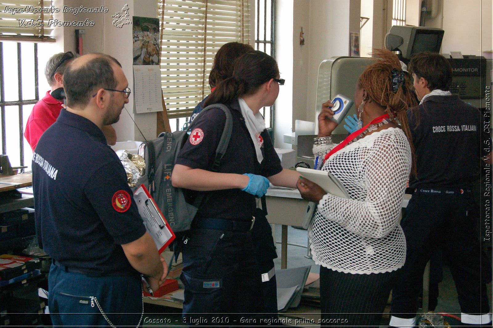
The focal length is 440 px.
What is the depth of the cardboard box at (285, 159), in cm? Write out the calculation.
Edge pixels: (276, 151), (296, 151)
Physical span: about 20.3 cm
Span in pixels = 296 - 276 = 20 px
Depth = focal length * physical span / span in pixels = 440 * 20.3 / 20 = 446.6 cm
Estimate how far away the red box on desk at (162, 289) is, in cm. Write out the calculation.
Edge pixels: (143, 295), (177, 281)
Physical span: about 25.9 cm
Span in pixels = sqrt((177 - 143)^2 + (295 - 281)^2) = 37 px
Depth = focal length * physical span / span in pixels = 440 * 25.9 / 37 = 308.0 cm
